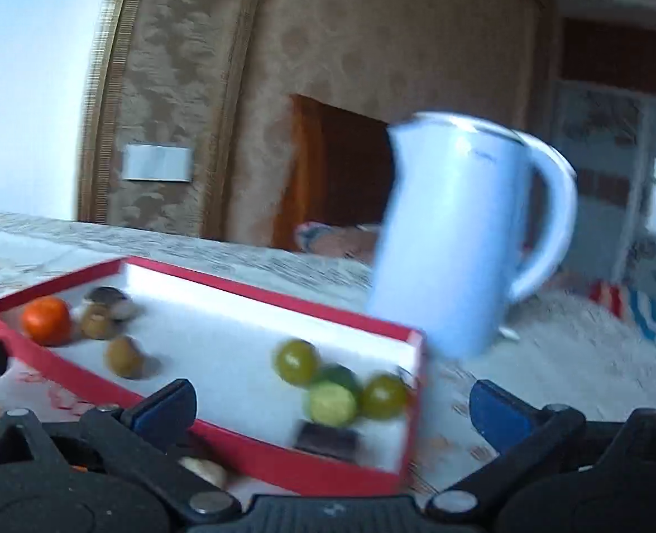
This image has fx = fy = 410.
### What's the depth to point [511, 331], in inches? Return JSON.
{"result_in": 17.5}

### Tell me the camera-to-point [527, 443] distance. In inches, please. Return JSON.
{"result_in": 2.7}

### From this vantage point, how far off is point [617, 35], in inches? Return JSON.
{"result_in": 99.2}

